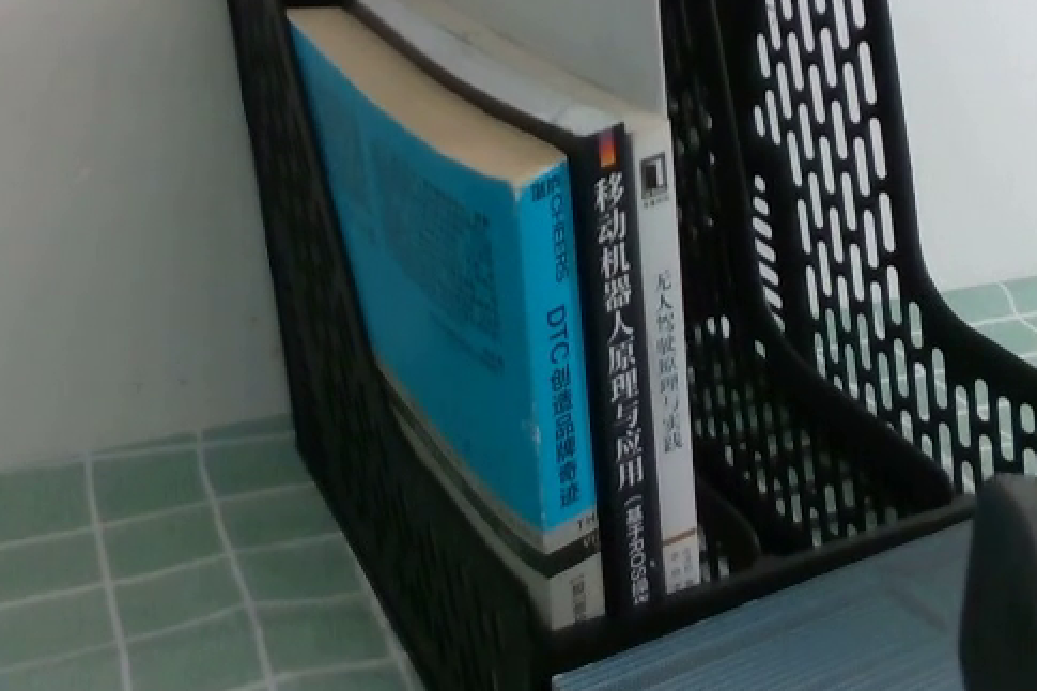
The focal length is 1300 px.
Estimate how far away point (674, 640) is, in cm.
36.6
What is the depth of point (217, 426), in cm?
64.8
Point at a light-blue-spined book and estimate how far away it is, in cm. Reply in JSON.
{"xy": [452, 200], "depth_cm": 33.8}
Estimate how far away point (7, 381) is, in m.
0.590
